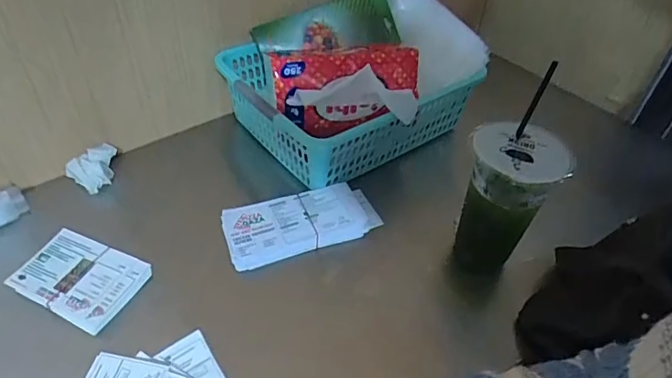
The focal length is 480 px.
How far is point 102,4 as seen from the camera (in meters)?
0.510

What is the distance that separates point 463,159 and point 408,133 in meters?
0.153

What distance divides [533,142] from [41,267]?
0.507m

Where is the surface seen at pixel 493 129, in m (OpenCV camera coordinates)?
(0.153, -0.058, 0.468)

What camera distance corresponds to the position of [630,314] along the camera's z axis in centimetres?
39.0

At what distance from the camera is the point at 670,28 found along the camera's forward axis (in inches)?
30.97

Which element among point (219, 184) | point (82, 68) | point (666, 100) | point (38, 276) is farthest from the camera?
point (666, 100)

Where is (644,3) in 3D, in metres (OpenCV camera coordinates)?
(0.470, -0.282, 0.732)

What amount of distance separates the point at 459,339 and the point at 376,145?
0.803 feet

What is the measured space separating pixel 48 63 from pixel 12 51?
0.035 meters

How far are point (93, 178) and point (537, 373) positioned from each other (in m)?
0.511

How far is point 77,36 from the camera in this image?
515 mm

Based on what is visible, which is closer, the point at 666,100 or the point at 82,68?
the point at 82,68

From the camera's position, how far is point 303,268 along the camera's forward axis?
521 mm

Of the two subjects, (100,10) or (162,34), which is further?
(162,34)

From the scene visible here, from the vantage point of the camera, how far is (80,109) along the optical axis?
0.569 meters

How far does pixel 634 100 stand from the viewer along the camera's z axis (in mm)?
869

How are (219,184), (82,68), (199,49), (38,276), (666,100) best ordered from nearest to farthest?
1. (38,276)
2. (82,68)
3. (199,49)
4. (219,184)
5. (666,100)

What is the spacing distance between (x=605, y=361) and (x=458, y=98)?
0.391 metres

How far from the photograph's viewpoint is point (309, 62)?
0.558m

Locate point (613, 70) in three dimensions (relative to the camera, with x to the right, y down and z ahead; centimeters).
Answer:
(47.7, -20.4, 82.5)

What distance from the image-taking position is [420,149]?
692mm

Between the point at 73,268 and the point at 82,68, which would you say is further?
the point at 82,68
